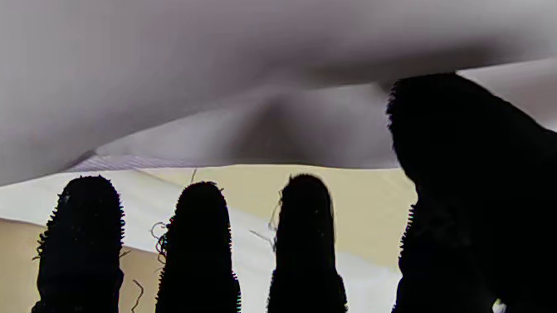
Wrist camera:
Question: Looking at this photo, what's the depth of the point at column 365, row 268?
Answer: roughly 57.3 cm

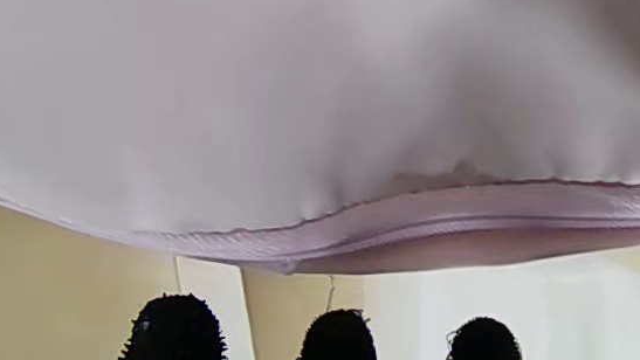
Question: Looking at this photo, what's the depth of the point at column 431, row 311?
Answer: roughly 44.0 cm

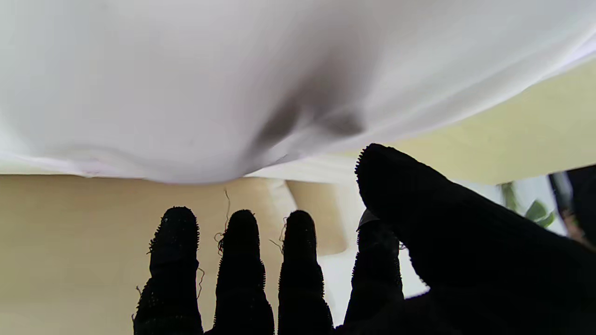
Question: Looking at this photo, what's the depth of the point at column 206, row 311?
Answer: roughly 27.3 cm

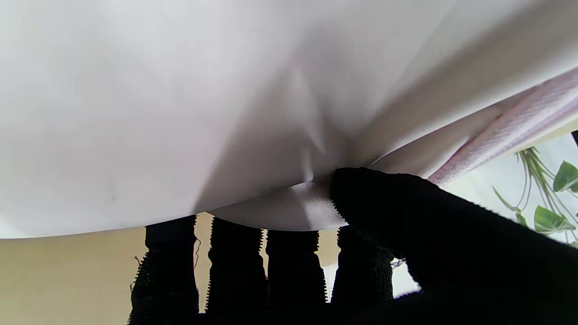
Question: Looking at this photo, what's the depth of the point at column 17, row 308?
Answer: roughly 20.9 cm

